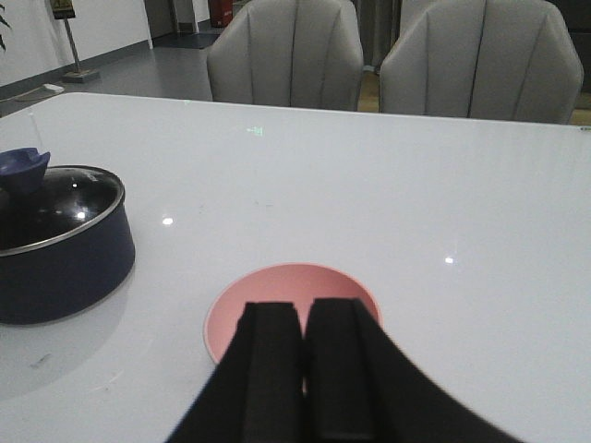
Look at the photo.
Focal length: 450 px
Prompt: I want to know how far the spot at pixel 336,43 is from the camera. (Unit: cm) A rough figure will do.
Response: 129 centimeters

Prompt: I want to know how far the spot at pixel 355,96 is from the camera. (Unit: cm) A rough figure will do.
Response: 127 centimeters

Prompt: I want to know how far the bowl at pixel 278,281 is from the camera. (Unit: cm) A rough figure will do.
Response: 41 centimeters

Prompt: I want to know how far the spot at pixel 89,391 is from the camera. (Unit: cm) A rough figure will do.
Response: 37 centimeters

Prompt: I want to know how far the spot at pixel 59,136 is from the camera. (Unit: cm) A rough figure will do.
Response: 87 centimeters

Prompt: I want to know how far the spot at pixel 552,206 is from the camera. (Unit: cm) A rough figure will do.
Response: 58 centimeters

